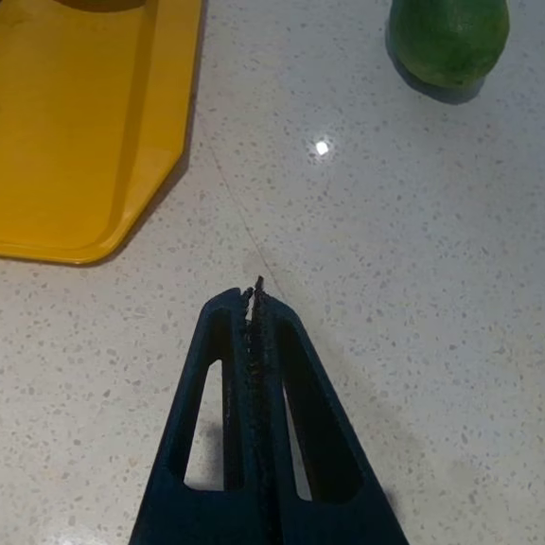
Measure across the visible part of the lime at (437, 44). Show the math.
Physical size ≈ 6.3 cm
Edge pixels: (392, 44), (504, 44)
Apparent size = 504 - 392 = 112 px
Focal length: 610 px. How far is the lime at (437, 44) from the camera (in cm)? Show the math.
Depth = focal length · physical size / apparent size = 610 · 6.3 / 112 = 34.3 cm
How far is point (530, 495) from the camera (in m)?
0.327
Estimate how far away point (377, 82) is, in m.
0.392
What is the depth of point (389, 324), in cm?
34.8
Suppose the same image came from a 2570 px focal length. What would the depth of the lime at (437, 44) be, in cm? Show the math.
Depth = focal length · physical size / apparent size = 2570 · 6.3 / 112 = 144.6 cm
